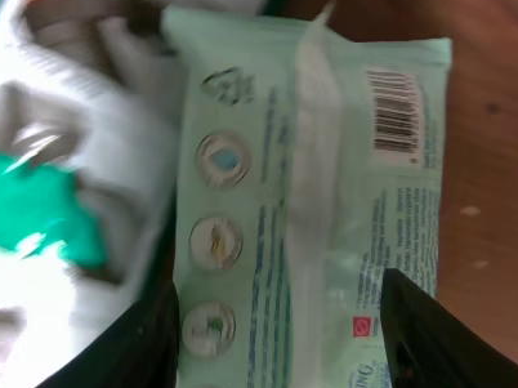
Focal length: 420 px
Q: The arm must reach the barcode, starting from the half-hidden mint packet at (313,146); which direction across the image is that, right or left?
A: right
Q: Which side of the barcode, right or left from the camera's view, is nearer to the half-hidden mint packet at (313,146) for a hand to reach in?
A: left
